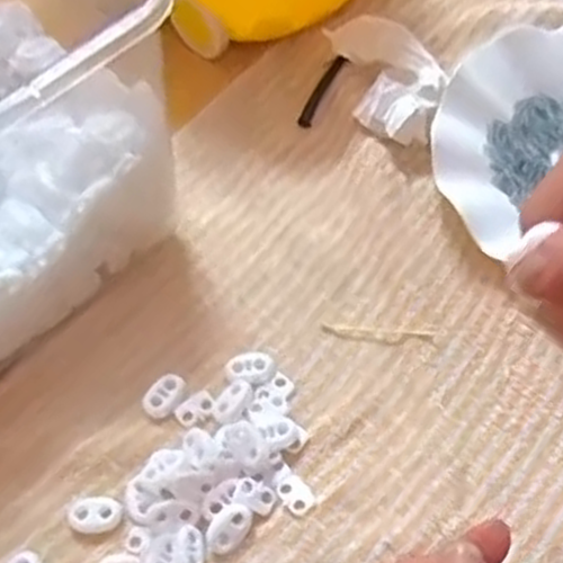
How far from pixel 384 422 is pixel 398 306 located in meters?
0.061

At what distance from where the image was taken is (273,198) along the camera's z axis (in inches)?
18.62

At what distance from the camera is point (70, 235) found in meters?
0.389

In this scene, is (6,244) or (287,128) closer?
(6,244)

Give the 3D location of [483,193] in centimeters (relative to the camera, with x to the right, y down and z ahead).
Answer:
(10.5, -4.5, 44.3)

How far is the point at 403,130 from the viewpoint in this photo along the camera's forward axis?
467mm

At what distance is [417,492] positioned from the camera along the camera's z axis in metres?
0.367

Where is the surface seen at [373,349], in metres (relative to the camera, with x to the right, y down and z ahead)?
(0.045, 0.033, 0.413)

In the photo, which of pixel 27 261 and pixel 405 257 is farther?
pixel 405 257

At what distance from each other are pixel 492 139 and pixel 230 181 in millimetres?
142

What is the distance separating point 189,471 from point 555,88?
29.8cm

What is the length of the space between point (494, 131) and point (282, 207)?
12.1 cm

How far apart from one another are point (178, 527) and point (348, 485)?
0.075 m

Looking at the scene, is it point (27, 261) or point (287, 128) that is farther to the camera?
point (287, 128)

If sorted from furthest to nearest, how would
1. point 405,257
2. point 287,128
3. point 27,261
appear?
point 287,128 → point 405,257 → point 27,261

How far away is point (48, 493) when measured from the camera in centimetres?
38.9

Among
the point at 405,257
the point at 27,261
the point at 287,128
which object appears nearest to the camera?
the point at 27,261

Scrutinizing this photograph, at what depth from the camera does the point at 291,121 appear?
1.639ft

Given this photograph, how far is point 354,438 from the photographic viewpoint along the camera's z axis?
0.389 metres

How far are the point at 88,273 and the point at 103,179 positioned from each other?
0.159 feet

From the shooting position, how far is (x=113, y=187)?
391mm

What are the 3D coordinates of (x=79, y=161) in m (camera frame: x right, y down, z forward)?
(-0.083, -0.048, 0.391)

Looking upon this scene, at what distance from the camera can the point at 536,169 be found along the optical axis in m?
0.458
